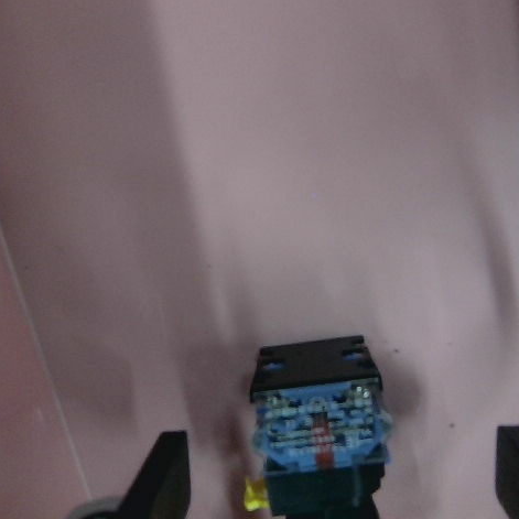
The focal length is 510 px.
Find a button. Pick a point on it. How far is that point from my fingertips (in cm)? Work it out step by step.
Where the fingertips would meet: pixel (338, 440), depth ≈ 16.0 cm
Button: pixel (320, 425), depth ≈ 13.3 cm
Forward = object depth − fingertip depth = 13.3 − 16.0 = -2.7 cm
Right of the fingertips ≈ -0.7 cm
Down from the fingertips ≈ -1.4 cm
Total distance = √(forward² + right² + down²) = √((-2.7)² + (-0.7)² + (-1.4)²) = 3.1 cm
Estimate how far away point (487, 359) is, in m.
0.16
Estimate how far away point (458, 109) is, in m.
0.14
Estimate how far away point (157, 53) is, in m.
0.14
